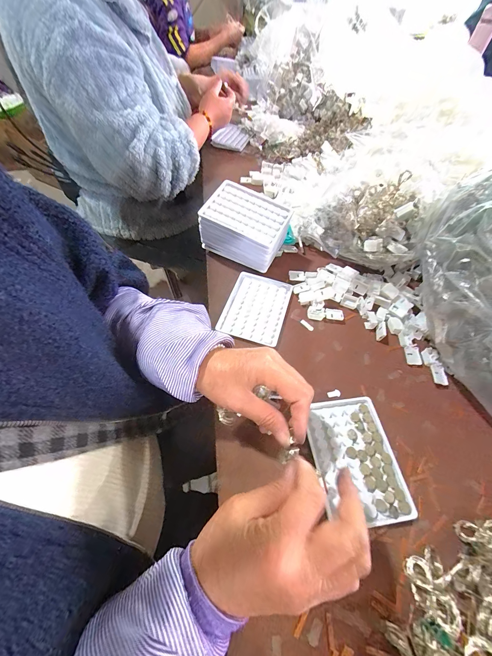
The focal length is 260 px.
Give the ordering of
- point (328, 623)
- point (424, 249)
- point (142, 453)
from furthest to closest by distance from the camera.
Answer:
point (424, 249) → point (142, 453) → point (328, 623)

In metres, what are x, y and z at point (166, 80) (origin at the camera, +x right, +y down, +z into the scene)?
(-0.194, -0.608, 0.639)

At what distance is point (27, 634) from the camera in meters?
0.157

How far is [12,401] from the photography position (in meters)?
0.179

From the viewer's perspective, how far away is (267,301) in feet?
1.417

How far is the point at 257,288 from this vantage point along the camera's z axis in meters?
0.446

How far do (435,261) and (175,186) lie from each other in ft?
1.810

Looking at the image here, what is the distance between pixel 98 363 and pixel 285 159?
68.9 centimetres

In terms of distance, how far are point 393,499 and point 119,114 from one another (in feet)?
2.421

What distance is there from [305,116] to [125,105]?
1.928ft

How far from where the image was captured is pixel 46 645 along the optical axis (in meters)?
0.164

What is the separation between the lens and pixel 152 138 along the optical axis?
0.528 metres

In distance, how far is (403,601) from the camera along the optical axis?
0.792ft

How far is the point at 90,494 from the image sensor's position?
0.242 m

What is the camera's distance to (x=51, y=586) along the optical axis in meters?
0.176

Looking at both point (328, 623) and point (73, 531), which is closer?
point (73, 531)

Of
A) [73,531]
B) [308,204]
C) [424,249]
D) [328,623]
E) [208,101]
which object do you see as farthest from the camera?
[208,101]

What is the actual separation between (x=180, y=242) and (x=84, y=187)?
0.876 ft

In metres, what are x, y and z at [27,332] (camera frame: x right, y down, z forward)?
(-0.157, 0.003, 0.186)

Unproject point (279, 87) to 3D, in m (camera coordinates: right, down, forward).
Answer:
(0.110, -0.776, 0.839)

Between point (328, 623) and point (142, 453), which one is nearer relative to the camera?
point (328, 623)

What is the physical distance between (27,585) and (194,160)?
0.695 m

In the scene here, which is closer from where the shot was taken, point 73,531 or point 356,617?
point 73,531
